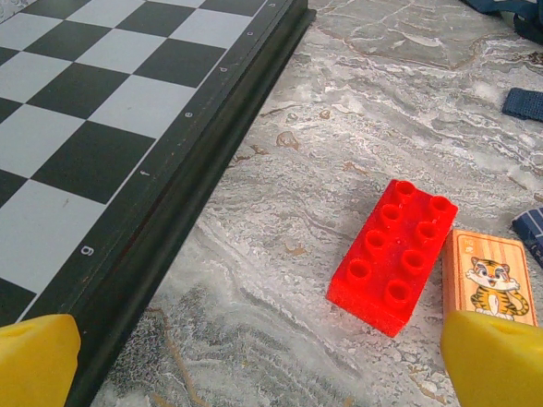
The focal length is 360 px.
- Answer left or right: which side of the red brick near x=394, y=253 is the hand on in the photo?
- left
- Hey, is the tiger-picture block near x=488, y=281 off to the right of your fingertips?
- yep
